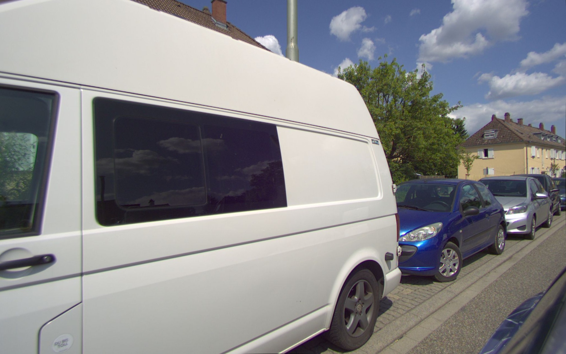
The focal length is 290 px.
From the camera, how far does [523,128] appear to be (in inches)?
1766

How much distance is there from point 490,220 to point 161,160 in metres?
5.73

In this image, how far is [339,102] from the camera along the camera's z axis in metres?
2.72

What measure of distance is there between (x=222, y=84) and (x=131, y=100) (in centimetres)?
50

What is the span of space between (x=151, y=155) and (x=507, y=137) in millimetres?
52979

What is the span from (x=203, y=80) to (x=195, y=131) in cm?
28

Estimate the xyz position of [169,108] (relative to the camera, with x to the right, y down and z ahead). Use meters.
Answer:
(-0.61, -0.35, 1.61)

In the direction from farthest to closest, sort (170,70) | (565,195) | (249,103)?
(565,195)
(249,103)
(170,70)

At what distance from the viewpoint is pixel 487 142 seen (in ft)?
144

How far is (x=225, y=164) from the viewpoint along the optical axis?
5.67 ft

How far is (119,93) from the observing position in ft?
4.76

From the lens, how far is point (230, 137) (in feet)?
6.00

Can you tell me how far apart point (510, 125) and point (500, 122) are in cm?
158

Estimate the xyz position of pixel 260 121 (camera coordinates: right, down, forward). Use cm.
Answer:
(-13, -35, 206)

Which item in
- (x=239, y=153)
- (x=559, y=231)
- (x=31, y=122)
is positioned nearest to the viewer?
(x=31, y=122)

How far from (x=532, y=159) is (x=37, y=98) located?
53840 millimetres

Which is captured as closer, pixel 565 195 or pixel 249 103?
pixel 249 103

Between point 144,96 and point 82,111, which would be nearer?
point 82,111

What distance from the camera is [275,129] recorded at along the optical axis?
6.81 ft

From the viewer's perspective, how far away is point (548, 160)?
44.0 m

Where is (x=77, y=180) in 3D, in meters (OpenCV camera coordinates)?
(-0.86, 0.03, 1.25)

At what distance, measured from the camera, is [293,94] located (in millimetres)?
2274

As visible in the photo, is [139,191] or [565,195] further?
[565,195]
